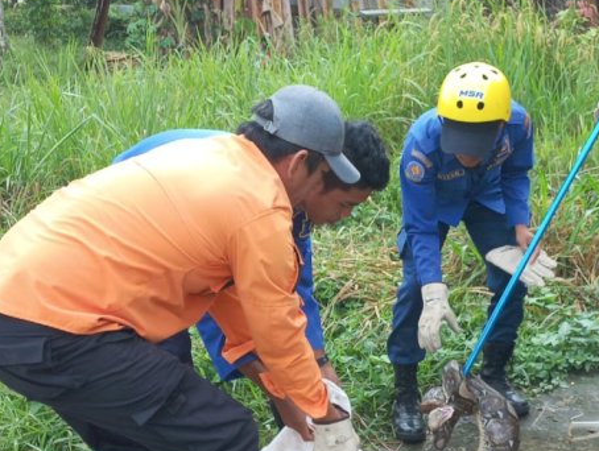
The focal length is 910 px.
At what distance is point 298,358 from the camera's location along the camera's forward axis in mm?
2362

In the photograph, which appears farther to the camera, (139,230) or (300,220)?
(300,220)

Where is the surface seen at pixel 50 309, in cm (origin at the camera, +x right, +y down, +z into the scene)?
(-58, 19, 218)

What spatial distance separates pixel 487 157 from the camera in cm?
330

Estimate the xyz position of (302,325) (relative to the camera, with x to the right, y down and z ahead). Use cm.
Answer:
(1, 25, 232)

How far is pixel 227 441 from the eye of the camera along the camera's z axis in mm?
2360

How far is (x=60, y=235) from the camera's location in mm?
2227

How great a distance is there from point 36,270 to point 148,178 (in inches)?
13.3

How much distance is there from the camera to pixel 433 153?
130 inches

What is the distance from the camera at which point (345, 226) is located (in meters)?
5.31

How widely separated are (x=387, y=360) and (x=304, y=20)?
14.5 feet

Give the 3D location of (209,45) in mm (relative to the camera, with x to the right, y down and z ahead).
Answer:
(-805, -1608, 8134)

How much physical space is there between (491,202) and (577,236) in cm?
144

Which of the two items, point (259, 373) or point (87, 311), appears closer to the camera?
point (87, 311)

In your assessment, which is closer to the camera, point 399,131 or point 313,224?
point 313,224

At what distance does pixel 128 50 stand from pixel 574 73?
4425 mm

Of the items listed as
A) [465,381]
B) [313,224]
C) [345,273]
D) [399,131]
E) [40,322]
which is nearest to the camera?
[40,322]

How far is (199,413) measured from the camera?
2.34m

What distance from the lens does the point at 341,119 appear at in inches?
93.5

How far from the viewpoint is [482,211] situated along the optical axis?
3.62m

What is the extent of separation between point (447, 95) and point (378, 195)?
2417 millimetres

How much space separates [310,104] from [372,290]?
94.5 inches

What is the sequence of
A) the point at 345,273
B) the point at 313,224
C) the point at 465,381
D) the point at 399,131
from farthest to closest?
the point at 399,131 > the point at 345,273 > the point at 465,381 > the point at 313,224
